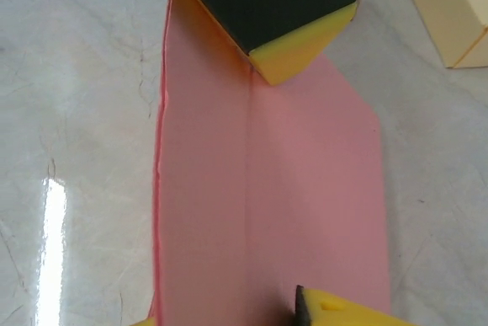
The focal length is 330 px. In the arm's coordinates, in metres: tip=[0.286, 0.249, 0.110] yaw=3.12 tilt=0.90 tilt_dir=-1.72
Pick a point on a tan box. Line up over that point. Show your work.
Tan box: pixel (481, 22)
Spot straight below the gripper: (243, 321)
Error right in the image: about 0.170 m
Error up in the image: about 0.203 m
Image right, in the arm's axes = (cos(yaw), sin(yaw)) = (cos(3.12), sin(3.12)) = (-1.000, 0.022)
Image up, in the arm's axes = (-sin(yaw), cos(yaw)) = (-0.022, -1.000)
Move = error right * image right + error up * image up = 0.170 * (-1.000, 0.022) + 0.203 * (-0.022, -1.000) = (-0.174, -0.199) m
New position = tip + move = (0.286, 0.249) + (-0.174, -0.199) = (0.112, 0.050) m
Length of the move = sqrt((-0.174)^2 + (-0.199)^2) = 0.264 m
Lined up before the move (within 0.02 m)? 0.264 >= 0.02, so no
